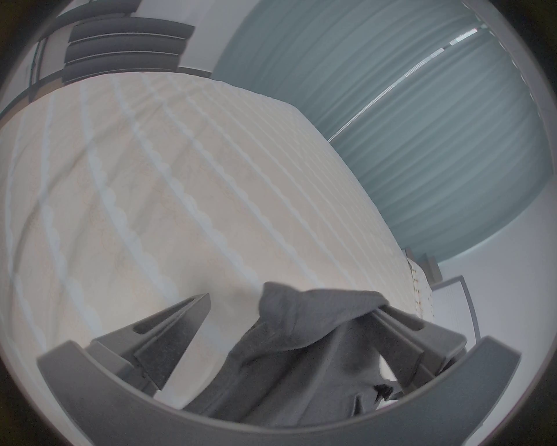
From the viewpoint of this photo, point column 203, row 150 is 0.21 m away.
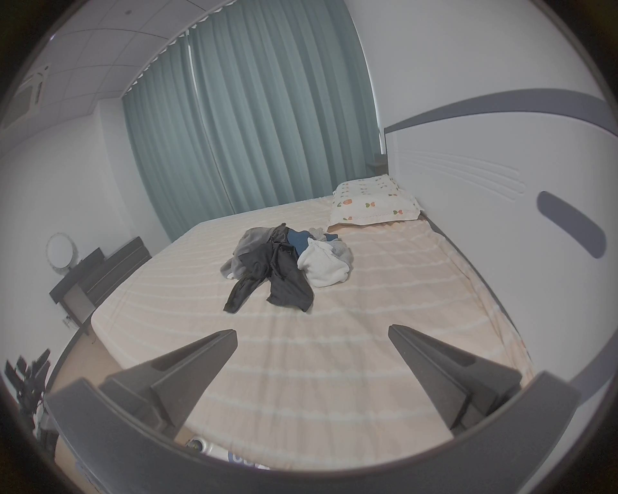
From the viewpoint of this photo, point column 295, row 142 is 1.41 m away.
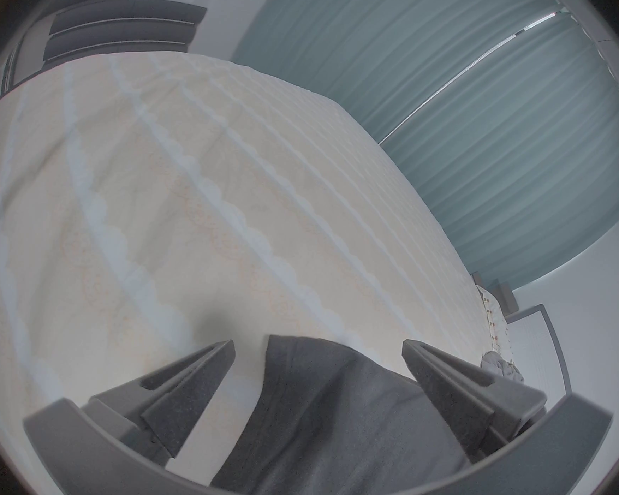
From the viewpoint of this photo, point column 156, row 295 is 0.08 m away.
